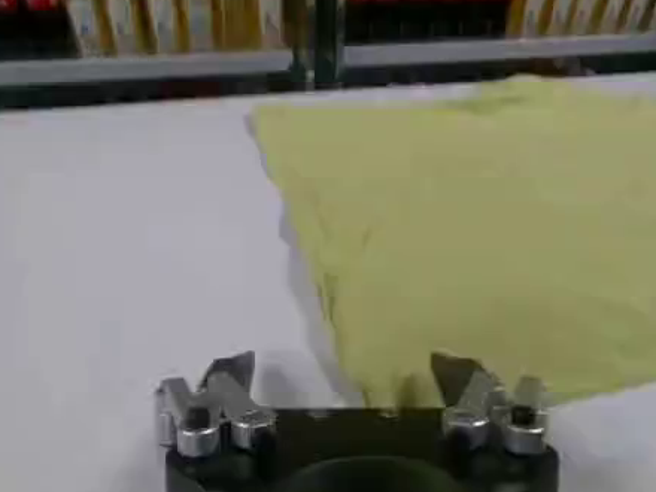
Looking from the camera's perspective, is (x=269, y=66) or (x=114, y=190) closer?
(x=114, y=190)

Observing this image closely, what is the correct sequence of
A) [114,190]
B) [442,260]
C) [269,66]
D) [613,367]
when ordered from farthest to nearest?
[269,66] → [114,190] → [442,260] → [613,367]

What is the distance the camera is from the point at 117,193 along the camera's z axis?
1.239 ft

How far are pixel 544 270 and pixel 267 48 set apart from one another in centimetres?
90.6

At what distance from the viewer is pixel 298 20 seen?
99.8cm

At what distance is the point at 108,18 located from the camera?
0.955 metres

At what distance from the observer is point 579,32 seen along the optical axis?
48.52 inches

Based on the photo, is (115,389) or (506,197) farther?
(506,197)

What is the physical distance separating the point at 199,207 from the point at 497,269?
212 millimetres

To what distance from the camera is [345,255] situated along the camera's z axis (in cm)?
31.3

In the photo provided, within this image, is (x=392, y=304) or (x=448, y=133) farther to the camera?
(x=448, y=133)

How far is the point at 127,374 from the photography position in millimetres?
230

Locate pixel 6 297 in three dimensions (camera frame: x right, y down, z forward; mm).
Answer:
(-182, 29, 272)

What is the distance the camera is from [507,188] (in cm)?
39.8

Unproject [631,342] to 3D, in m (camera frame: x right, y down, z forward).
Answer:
(0.157, 0.050, 0.256)

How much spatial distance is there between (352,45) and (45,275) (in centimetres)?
94.0

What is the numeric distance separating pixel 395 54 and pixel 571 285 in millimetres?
933

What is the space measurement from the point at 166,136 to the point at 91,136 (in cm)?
7.1

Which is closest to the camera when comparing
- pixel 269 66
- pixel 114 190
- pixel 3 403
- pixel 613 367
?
pixel 3 403

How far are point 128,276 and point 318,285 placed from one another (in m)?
0.114

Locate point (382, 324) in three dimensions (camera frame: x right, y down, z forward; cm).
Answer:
(2.9, 4.1, 26.1)

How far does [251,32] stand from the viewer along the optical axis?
1.038 m

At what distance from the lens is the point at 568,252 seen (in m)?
0.324
